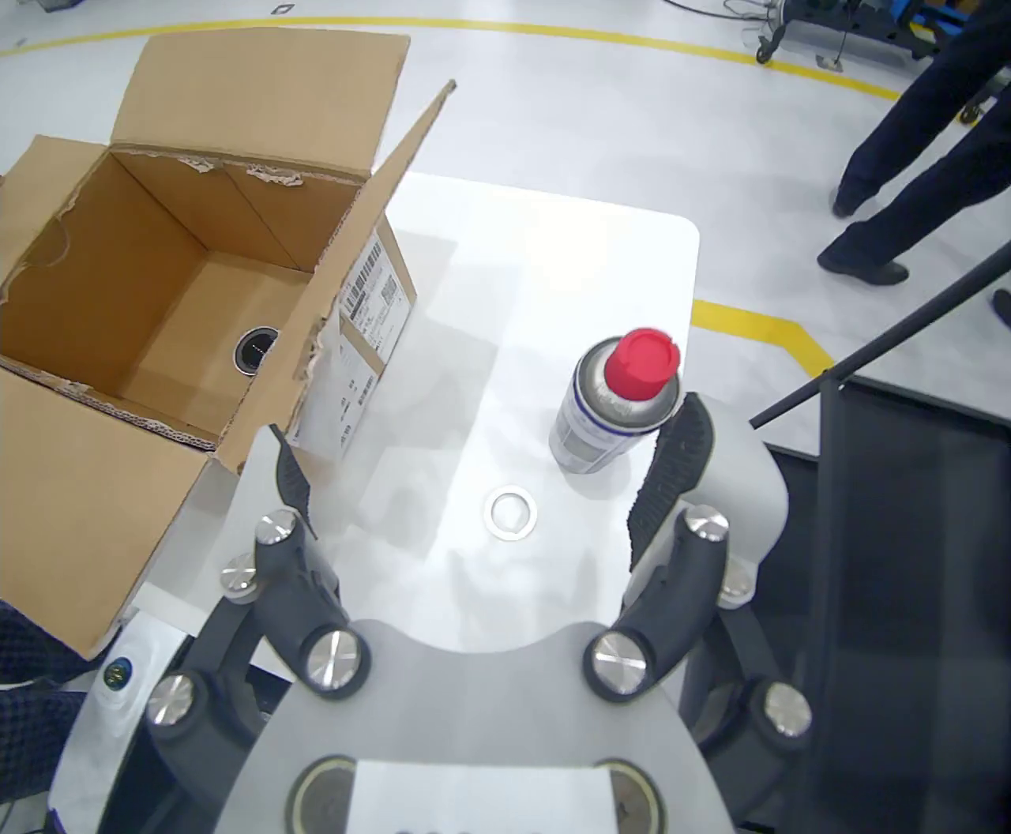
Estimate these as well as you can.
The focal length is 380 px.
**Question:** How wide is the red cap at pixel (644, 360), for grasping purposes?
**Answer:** 4.0 cm

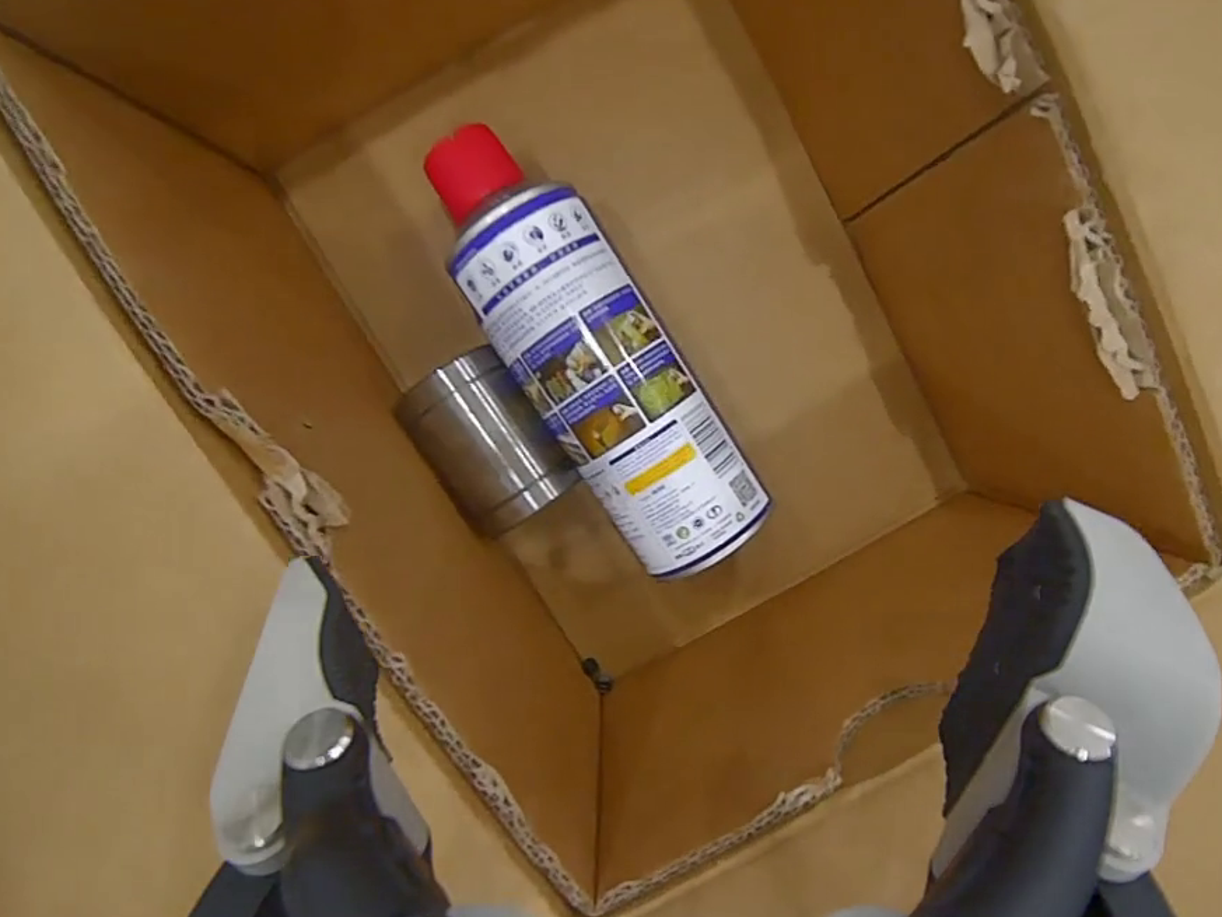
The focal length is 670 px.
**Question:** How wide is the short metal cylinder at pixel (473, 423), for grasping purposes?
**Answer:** 6.8 cm

